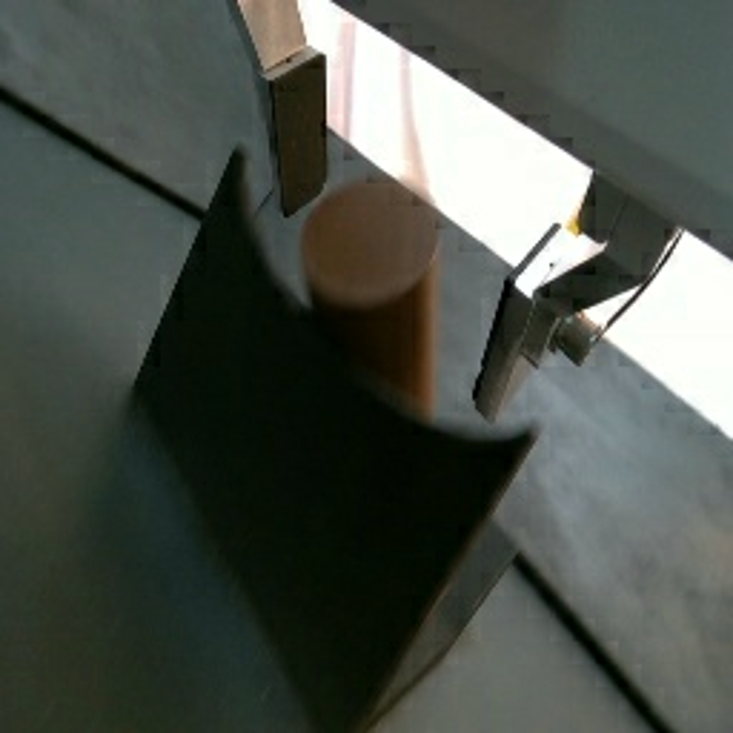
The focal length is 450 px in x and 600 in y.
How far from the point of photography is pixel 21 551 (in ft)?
0.30

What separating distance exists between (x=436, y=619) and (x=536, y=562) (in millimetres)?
160

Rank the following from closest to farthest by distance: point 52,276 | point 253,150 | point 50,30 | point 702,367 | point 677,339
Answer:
point 52,276
point 50,30
point 702,367
point 677,339
point 253,150

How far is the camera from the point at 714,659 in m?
0.27

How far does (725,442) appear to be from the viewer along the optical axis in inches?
13.95

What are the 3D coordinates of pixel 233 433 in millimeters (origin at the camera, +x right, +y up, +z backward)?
(-38, -15, -136)

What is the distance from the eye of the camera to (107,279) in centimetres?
21.2

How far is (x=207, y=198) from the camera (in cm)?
44.2

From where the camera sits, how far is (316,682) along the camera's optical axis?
4.41 inches

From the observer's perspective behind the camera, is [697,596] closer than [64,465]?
No

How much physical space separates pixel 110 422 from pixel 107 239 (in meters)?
0.14

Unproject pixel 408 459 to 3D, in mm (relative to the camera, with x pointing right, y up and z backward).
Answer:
(12, -16, -107)

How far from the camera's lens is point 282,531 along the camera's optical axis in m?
0.12

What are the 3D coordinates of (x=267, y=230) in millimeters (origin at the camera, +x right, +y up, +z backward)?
(-97, 113, -483)

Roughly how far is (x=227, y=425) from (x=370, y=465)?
0.05 metres

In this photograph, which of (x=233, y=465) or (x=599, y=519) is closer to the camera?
(x=233, y=465)

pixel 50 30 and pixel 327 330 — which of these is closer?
pixel 327 330

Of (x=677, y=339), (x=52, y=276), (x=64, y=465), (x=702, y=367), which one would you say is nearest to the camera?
(x=64, y=465)

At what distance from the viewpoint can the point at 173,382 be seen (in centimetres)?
15.4

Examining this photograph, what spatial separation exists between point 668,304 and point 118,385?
51.1 cm

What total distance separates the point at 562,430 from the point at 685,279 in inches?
9.08

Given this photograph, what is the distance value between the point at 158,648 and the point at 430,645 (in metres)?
0.09

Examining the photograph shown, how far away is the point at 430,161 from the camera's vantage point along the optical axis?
64.5 cm
